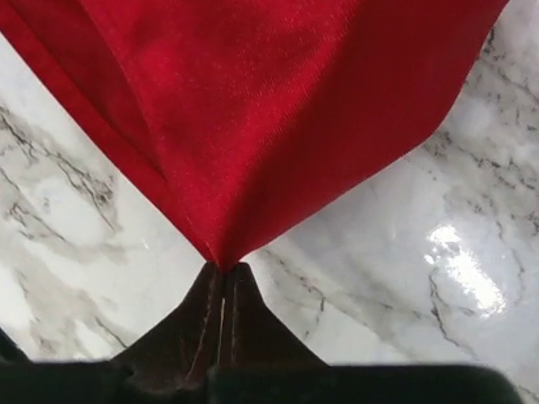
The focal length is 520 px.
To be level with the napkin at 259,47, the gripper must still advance 0.029 m.
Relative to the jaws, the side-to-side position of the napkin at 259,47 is 0.009 m to the right.
